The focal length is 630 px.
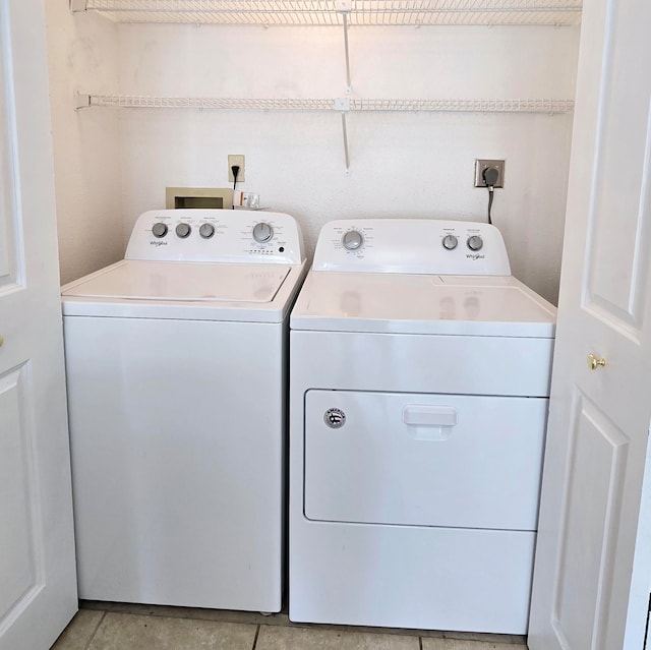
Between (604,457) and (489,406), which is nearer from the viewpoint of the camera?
(604,457)

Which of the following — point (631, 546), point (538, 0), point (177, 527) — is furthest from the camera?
point (538, 0)

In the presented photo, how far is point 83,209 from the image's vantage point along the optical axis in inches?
80.5

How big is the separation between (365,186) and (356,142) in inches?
6.1

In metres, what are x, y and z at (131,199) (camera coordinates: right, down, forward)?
(-0.72, -0.46, 2.35)

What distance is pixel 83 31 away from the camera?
198 cm

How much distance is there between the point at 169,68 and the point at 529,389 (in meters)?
1.67

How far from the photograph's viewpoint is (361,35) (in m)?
2.18

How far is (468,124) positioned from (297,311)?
1.14m

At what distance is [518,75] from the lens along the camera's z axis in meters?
2.17

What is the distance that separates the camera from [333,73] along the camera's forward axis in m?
2.21

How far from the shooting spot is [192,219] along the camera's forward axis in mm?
2090

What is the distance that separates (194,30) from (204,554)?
1.73 metres

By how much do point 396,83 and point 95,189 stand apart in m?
1.09

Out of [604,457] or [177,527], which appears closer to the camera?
[604,457]

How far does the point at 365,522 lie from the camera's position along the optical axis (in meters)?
1.55

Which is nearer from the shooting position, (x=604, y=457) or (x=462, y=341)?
(x=604, y=457)

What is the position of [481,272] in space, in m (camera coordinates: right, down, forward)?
(0.50, -0.17, 2.02)

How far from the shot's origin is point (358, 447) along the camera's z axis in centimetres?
150

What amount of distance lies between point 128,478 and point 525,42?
1.87m

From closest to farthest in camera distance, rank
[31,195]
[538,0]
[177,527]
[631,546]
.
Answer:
[631,546] < [31,195] < [177,527] < [538,0]

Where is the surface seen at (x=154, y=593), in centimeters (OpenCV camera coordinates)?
(-45, 70, 164)

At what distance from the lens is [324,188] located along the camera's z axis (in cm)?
229
